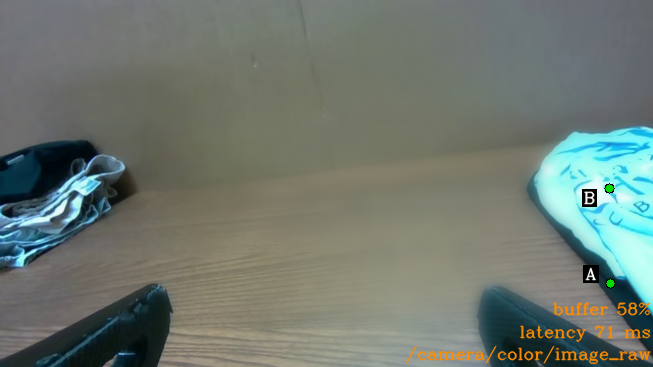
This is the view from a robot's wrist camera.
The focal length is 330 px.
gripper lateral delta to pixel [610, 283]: right by 0.247 metres
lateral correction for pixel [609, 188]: right
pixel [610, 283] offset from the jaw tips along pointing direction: 0.151 metres
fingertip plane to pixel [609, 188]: 0.270 metres
